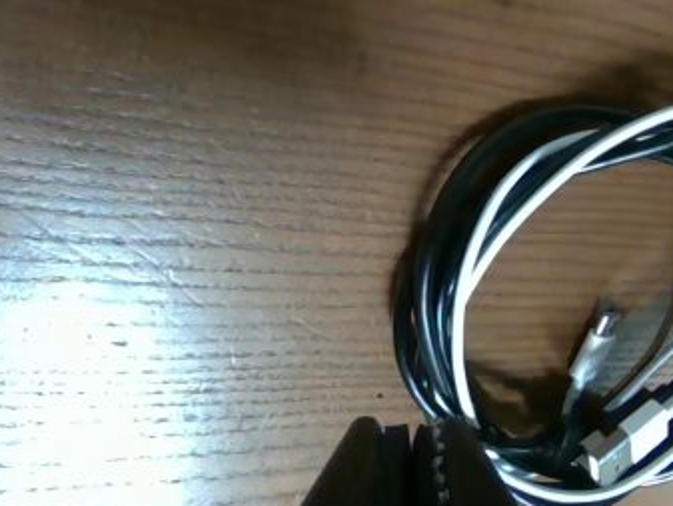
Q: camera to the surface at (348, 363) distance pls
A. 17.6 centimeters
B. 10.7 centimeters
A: A. 17.6 centimeters
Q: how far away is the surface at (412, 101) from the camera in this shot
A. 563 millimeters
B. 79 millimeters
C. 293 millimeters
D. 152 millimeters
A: D. 152 millimeters
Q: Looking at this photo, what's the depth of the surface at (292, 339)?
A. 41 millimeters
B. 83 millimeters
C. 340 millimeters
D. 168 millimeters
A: D. 168 millimeters
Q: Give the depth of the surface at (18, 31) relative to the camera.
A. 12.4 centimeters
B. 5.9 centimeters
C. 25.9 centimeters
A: A. 12.4 centimeters
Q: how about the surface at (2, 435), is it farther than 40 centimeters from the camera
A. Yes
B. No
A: B. No
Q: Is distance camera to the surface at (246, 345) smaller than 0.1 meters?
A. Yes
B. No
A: B. No
